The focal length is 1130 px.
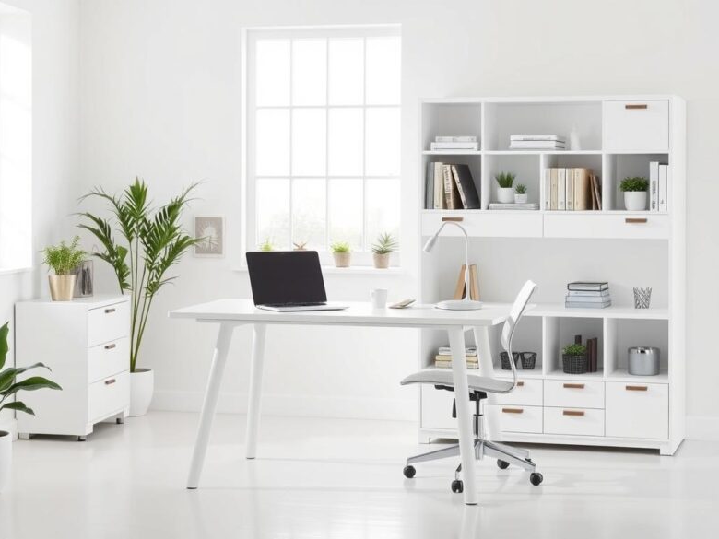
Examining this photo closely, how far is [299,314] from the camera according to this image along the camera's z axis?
5.06 meters

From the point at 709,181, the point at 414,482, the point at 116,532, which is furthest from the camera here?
the point at 709,181

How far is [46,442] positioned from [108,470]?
78 cm

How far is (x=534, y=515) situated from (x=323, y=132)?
3.09 m

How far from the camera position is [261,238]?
7090mm

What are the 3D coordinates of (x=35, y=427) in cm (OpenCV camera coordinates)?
(-178, 86, 614)

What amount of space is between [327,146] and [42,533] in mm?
3298

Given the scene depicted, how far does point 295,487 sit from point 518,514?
1.05m

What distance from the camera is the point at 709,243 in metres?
6.29

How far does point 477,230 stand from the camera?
20.3 ft

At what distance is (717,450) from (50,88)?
4327 mm

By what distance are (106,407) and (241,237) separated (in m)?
1.38

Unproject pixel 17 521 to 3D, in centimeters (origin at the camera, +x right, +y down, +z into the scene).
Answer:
(-140, 103, 460)

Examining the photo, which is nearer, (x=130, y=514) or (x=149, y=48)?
(x=130, y=514)

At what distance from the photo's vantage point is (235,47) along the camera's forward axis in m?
6.95

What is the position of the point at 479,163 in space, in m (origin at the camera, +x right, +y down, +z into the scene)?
(0.69, -0.61, 6.50)

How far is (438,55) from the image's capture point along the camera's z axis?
6.64 meters

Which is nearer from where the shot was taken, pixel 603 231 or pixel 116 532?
pixel 116 532

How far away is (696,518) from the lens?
472cm

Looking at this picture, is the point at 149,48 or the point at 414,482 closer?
the point at 414,482

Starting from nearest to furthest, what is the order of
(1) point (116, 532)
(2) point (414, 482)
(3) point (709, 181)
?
1. (1) point (116, 532)
2. (2) point (414, 482)
3. (3) point (709, 181)

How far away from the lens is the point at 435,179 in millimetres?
6213

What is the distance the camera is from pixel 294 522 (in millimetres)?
4609
